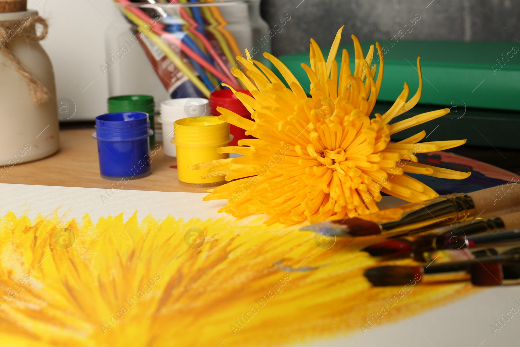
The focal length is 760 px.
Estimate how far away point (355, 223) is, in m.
0.35
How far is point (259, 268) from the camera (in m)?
0.35
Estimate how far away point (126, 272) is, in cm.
35.1
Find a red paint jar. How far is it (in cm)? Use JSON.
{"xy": [233, 106], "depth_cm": 46.8}
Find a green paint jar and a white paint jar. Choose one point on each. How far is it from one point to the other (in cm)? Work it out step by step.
Green paint jar: at (135, 107), depth: about 49.4 cm
White paint jar: at (178, 114), depth: about 47.8 cm
Gap across the image: about 3.0 cm
Depth gap = 49.4 - 47.8 = 1.6 cm
Distance = sqrt(gap across the image^2 + depth gap^2) = sqrt(3.0^2 + 1.6^2) = 3.4 cm
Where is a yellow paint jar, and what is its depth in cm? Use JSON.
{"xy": [199, 148], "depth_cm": 43.5}
